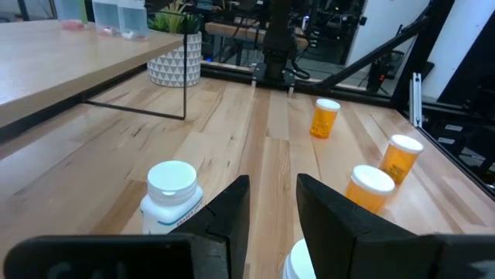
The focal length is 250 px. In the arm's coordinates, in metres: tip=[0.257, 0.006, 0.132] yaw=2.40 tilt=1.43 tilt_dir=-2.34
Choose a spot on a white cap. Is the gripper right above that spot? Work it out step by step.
White cap: pixel (370, 178)
Where the gripper would land: below the image
Gap right in the image ~ 0.132 m
Gap up in the image ~ 0.132 m
Image right, in the arm's axes = (cos(yaw), sin(yaw)) = (cos(2.40), sin(2.40)) = (-0.737, 0.675)
Image up, in the arm's axes = (-sin(yaw), cos(yaw)) = (-0.675, -0.737)
Move = gap right * image right + gap up * image up = 0.132 * (-0.737, 0.675) + 0.132 * (-0.675, -0.737) = (-0.186, -0.008) m
New position = tip + move = (0.257, 0.006) + (-0.186, -0.008) = (0.071, -0.002) m
Length of the move = sqrt((-0.186)**2 + (-0.008)**2) = 0.186 m
Lined up (within 0.02 m)? 0.186 >= 0.02, so no
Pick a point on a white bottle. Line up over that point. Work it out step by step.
White bottle: pixel (171, 204)
Where the gripper would land: below the image
Gap right in the image ~ -0.061 m
Gap up in the image ~ 0.062 m
Image right, in the arm's axes = (cos(yaw), sin(yaw)) = (cos(2.40), sin(2.40)) = (-0.737, 0.675)
Image up, in the arm's axes = (-sin(yaw), cos(yaw)) = (-0.675, -0.737)
Move = gap right * image right + gap up * image up = -0.061 * (-0.737, 0.675) + 0.062 * (-0.675, -0.737) = (0.003, -0.087) m
New position = tip + move = (0.257, 0.006) + (0.003, -0.087) = (0.260, -0.081) m
Length of the move = sqrt(0.003**2 + (-0.087)**2) = 0.087 m
Lined up to begin with (within 0.02 m)? 0.087 >= 0.02, so no
